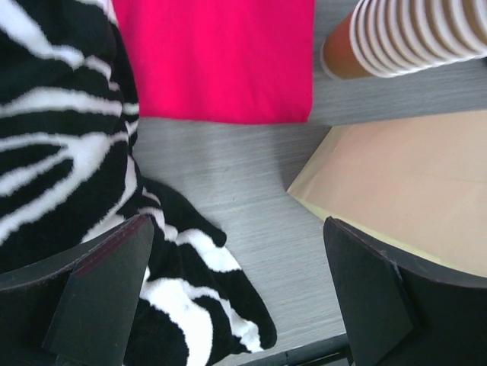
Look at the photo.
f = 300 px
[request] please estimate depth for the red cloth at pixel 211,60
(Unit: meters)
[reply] Roughly 0.330 meters
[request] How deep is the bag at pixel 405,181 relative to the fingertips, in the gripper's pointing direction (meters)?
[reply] Roughly 0.066 meters
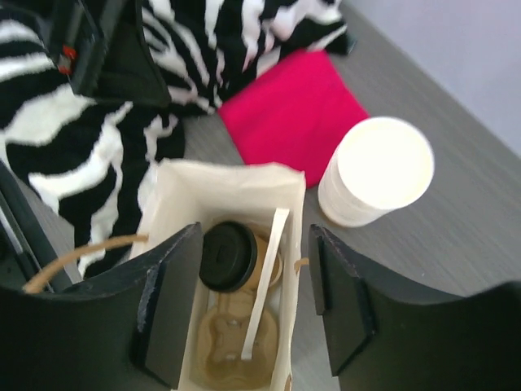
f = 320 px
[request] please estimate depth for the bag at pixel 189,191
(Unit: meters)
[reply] Roughly 0.281 meters
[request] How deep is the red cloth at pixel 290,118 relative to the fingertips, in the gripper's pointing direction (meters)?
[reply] Roughly 0.358 meters
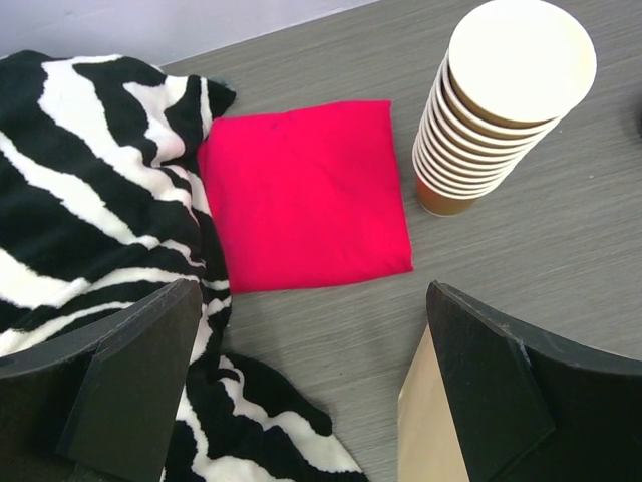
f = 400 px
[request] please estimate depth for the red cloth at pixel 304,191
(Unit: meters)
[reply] Roughly 0.449 meters
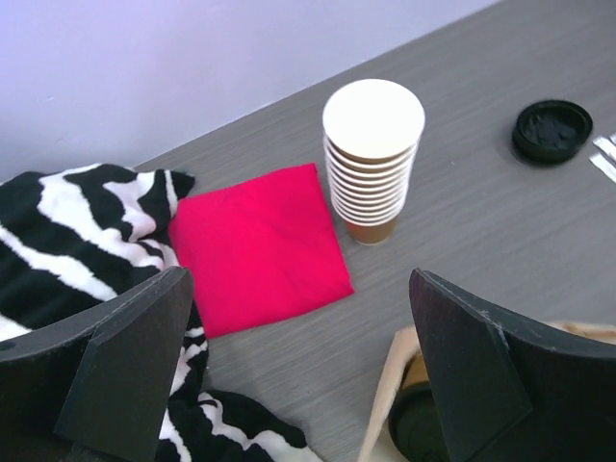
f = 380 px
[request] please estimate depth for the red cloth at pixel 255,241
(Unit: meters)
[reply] Roughly 0.527 meters
